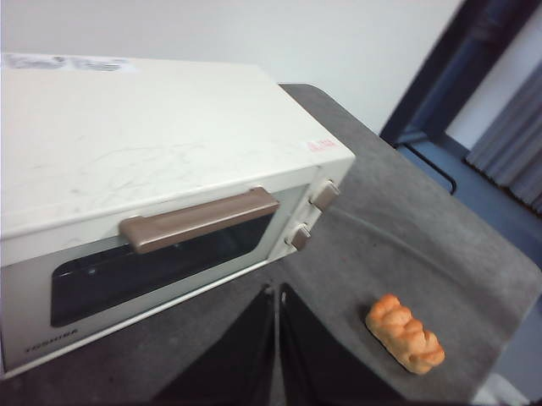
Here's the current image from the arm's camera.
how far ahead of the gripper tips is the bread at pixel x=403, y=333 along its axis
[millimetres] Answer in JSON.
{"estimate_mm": 304}

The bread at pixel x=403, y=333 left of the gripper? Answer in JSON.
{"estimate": false}

